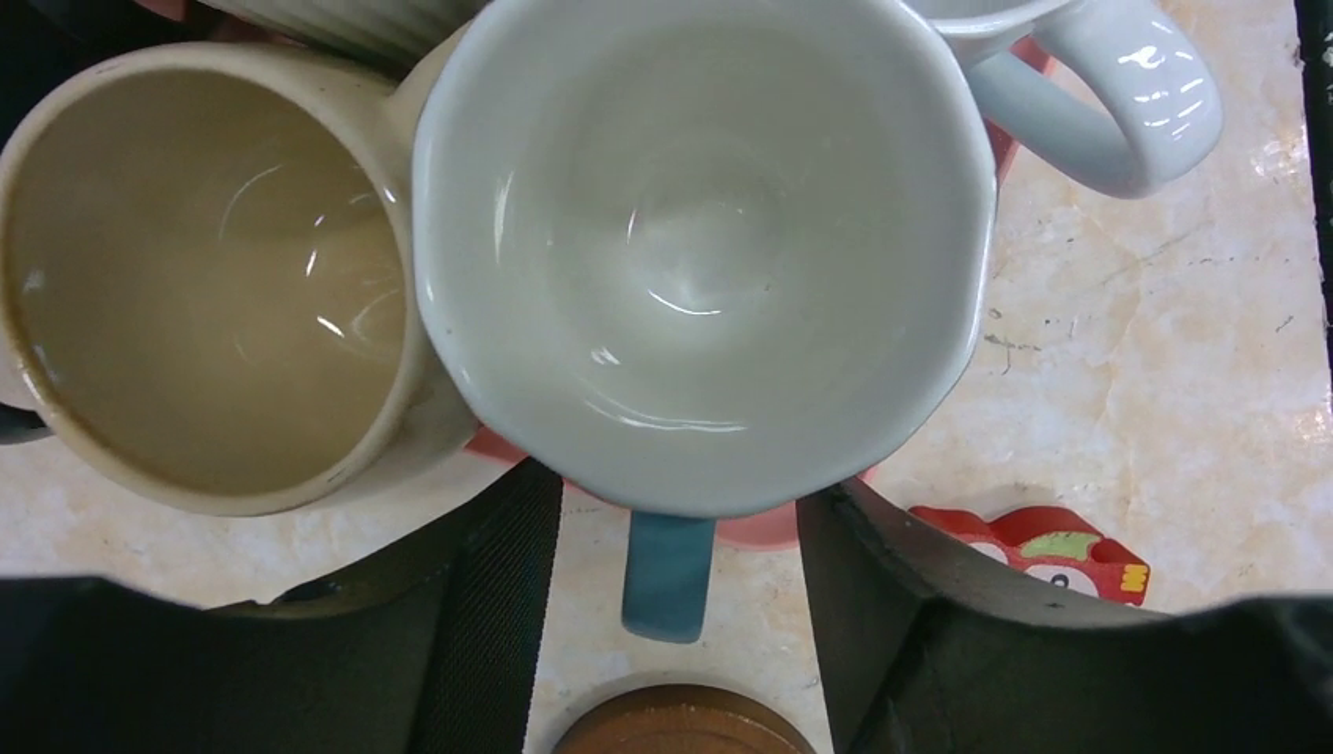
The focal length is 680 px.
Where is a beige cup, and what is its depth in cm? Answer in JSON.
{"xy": [219, 349], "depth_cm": 15.4}
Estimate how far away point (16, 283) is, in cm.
12.8
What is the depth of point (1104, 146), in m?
0.138
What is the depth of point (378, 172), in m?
0.117
